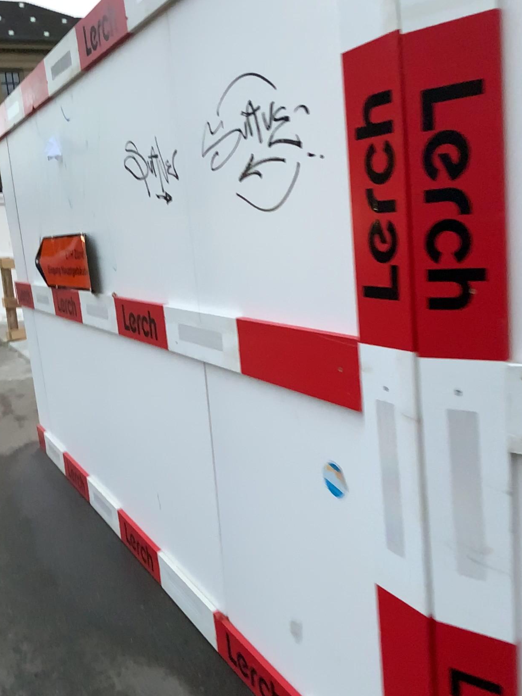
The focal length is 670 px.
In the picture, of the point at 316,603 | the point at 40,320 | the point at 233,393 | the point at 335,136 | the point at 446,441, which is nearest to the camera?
the point at 446,441

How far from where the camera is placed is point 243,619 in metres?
2.03

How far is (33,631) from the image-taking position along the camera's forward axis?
2.40 meters

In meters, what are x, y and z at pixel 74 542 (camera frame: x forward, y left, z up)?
(3.06, 0.85, -0.89)

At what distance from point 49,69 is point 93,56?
0.72 meters

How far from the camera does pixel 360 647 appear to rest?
1486 millimetres

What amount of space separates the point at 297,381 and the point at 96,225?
1.49 m

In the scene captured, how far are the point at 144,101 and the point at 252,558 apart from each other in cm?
137

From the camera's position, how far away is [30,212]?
12.5 ft

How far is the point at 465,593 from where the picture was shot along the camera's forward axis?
1169mm

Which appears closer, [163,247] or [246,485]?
[246,485]

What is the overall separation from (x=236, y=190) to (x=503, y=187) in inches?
29.5

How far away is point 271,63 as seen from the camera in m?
1.39

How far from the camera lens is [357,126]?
45.4 inches

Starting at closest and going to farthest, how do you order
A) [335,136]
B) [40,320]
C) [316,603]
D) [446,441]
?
[446,441], [335,136], [316,603], [40,320]

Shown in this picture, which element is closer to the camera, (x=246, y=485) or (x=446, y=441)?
(x=446, y=441)

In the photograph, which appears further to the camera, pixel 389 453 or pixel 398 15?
pixel 389 453

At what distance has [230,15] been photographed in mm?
1503

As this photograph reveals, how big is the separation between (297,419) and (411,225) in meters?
0.61

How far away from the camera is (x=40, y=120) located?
3256 mm

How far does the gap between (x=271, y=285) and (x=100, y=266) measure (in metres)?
1.38

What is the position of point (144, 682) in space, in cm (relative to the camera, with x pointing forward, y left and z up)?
(209, 36, -104)

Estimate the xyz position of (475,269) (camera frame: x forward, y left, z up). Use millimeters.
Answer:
(1058, -334, 122)
